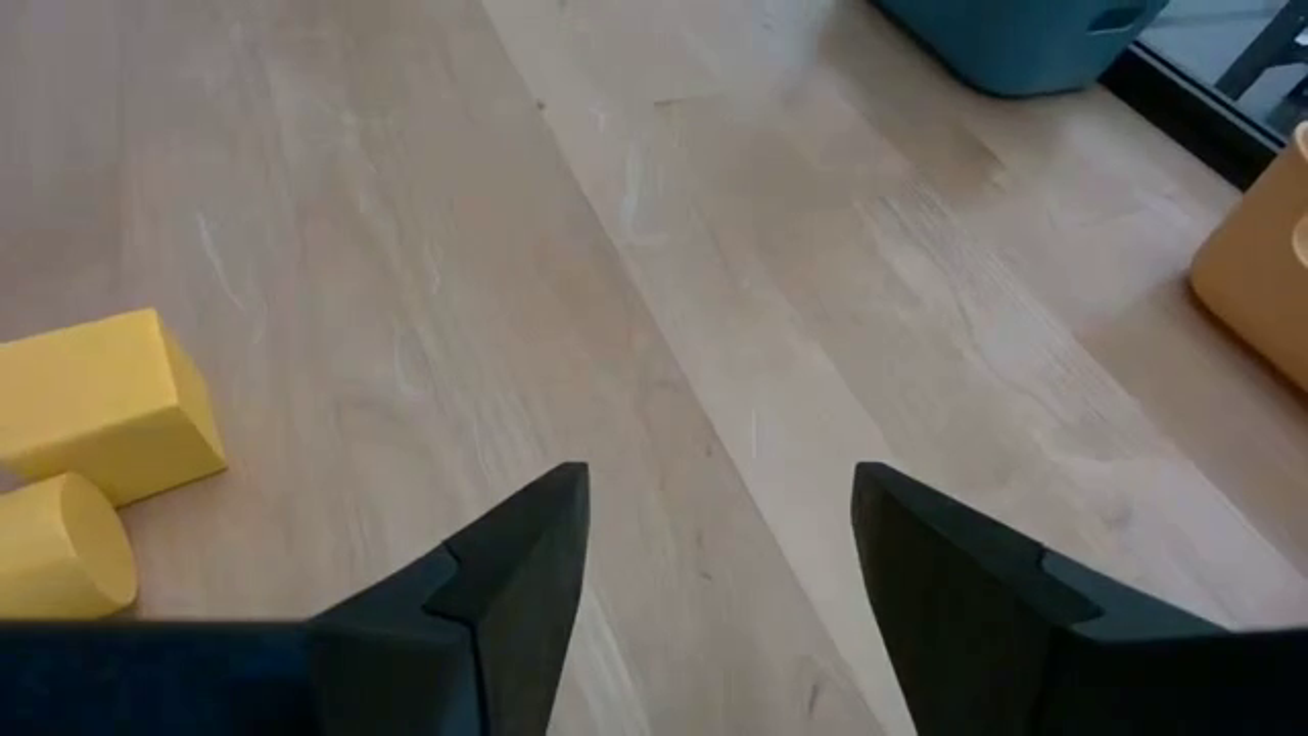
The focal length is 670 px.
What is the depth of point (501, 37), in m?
0.29
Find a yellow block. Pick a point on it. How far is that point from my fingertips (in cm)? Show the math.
Where the fingertips would meet: pixel (725, 483), depth ~ 10.9 cm
Yellow block: pixel (107, 416), depth ~ 13.3 cm
Forward = object depth - fingertip depth = 13.3 - 10.9 = 2.4 cm
Right of the fingertips ~ -12.2 cm
Down from the fingertips ~ -0.9 cm
Distance = sqrt(forward**2 + right**2 + down**2) = sqrt(2.4**2 + (-12.2)**2 + (-0.9)**2) = 12.5 cm
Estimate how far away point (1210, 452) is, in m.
0.21
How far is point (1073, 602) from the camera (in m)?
0.06
